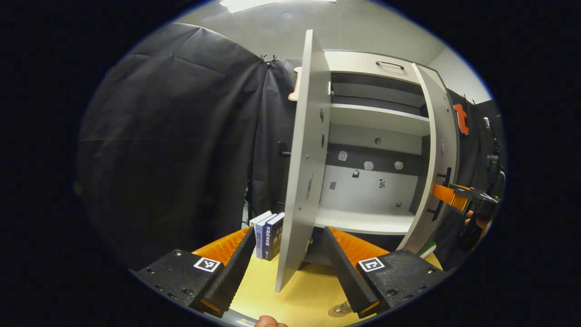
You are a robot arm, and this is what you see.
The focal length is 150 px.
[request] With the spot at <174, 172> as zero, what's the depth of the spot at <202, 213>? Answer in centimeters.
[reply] by 15.0 cm
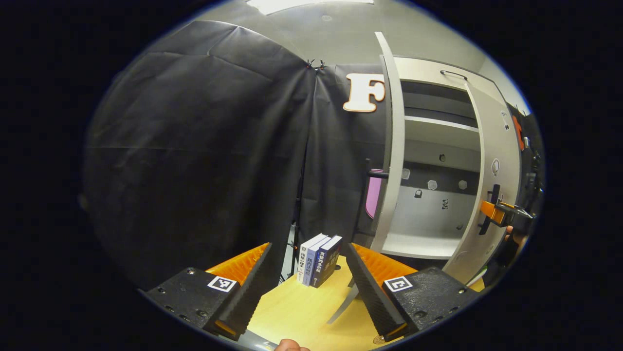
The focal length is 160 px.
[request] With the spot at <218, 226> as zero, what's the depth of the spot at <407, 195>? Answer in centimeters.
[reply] by 10.7 cm
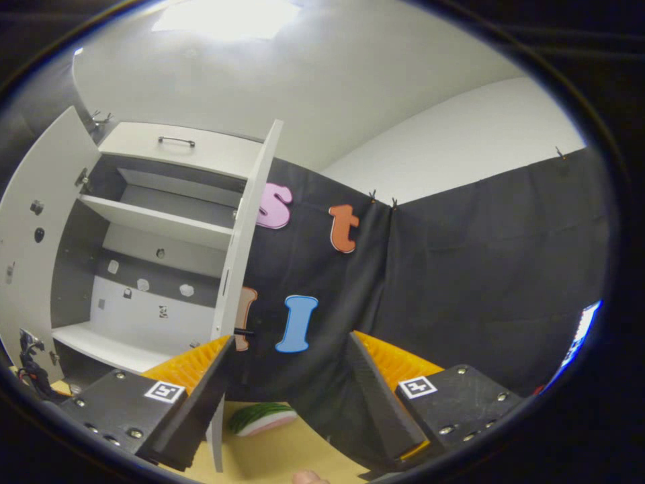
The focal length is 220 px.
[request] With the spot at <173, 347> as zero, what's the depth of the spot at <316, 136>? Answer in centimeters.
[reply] by 156.5 cm
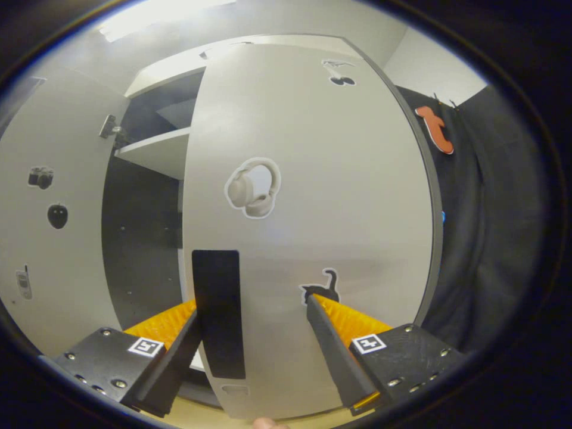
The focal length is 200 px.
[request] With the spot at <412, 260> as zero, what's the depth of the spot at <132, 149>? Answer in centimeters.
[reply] by 8.7 cm
